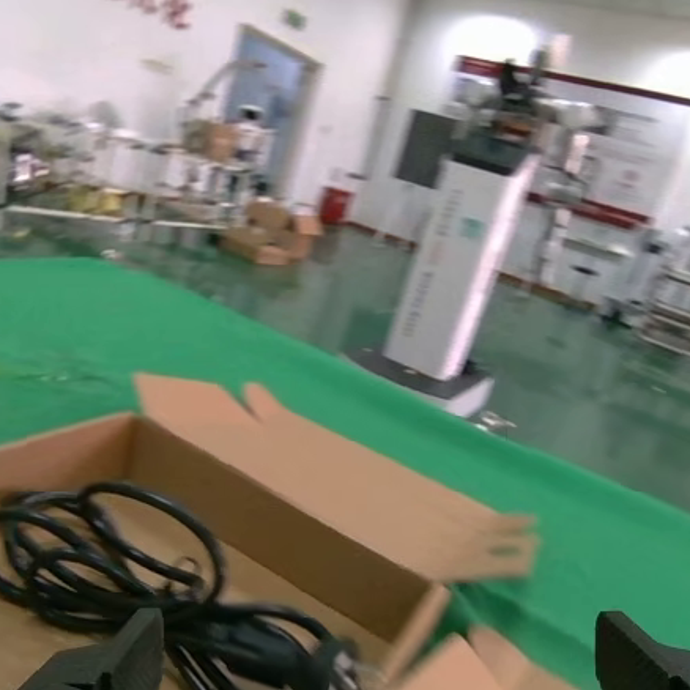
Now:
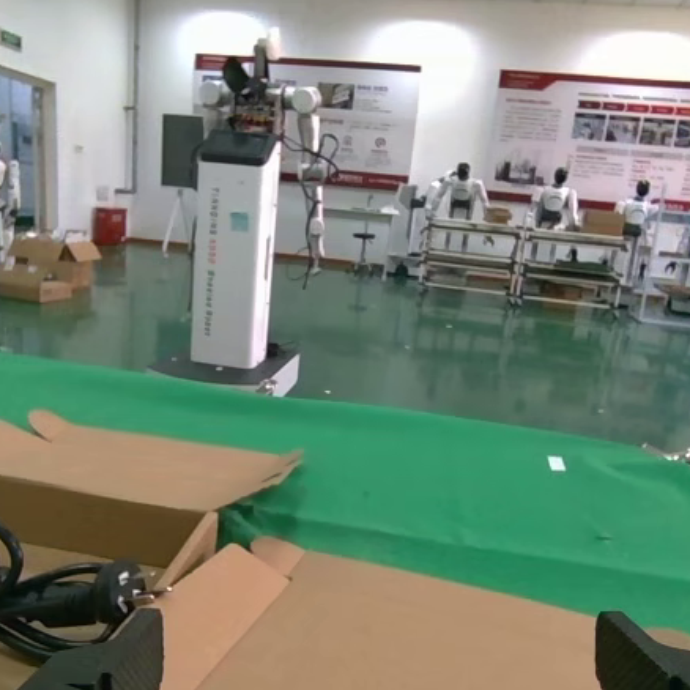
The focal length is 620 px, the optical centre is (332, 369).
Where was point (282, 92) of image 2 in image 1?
[551, 103]
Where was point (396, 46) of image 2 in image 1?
[678, 76]
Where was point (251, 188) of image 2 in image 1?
[493, 197]
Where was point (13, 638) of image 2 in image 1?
[191, 670]
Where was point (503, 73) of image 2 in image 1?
out of view
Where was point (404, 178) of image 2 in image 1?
[645, 219]
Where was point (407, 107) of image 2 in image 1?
[670, 144]
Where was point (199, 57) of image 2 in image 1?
[461, 59]
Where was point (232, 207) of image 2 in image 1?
[468, 212]
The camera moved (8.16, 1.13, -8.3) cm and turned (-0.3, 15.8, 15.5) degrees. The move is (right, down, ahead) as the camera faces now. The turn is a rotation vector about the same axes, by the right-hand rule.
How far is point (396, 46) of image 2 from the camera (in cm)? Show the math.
Same point in image 1: (678, 76)
Lens distortion: small
Without the rotation = (678, 76) rotated by (0.3, -15.8, -15.5) degrees = (402, 45)
Shift in x = 402 − 396 = 6 px, too small to triangulate
Estimated depth ≈ 607.4 cm
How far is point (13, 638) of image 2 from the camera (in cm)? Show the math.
Same point in image 1: (191, 670)
Lens distortion: small
Without the rotation = (191, 670) rotated by (0.3, -15.8, -15.5) degrees = (95, 746)
Shift in y = 746 − 638 = 108 px
Pixels from centre = 746 − 369 = 377 px
Depth = (focal length × move down − pixels from centre × move ahead) / shift = (620 × 1.13 − 377 × (-8.3)) / 108 = (700.6 − (-3129.1)) / 108 = 3829.7 / 108 = 35.5 cm
